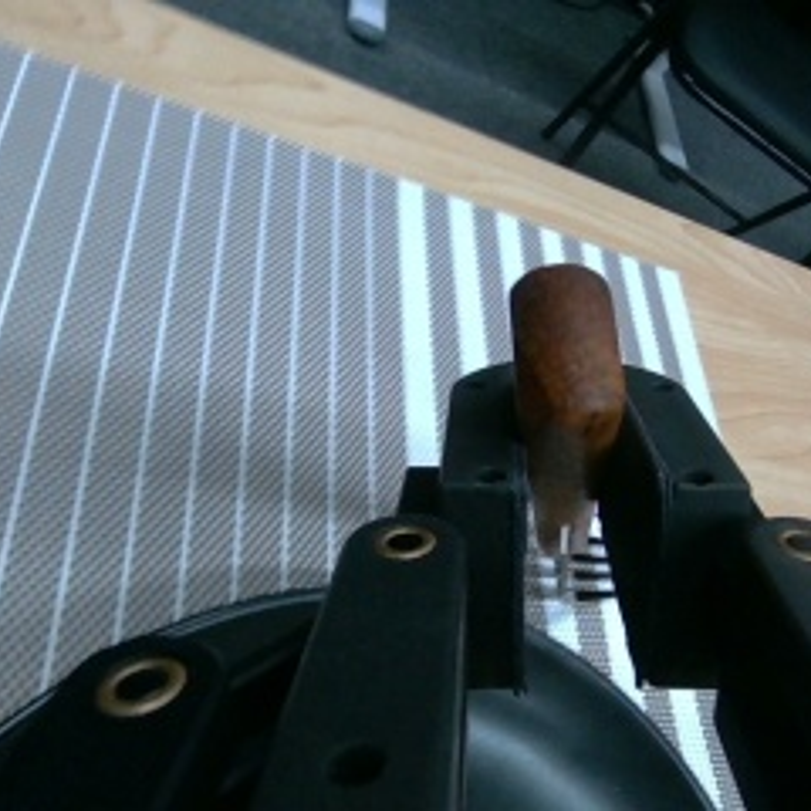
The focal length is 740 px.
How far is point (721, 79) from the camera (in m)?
0.998
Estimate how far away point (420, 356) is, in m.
0.254
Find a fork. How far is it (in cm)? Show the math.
Pixel: (562, 370)
Opposite edges: (522, 435), (620, 426)
Apparent span = sqrt((620 - 522)^2 + (435 - 426)^2) = 98 px
True span ≈ 1.2 cm
Depth = focal length * true span / apparent span = 740 * 1.2 / 98 = 9.1 cm
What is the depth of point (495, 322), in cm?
28.1
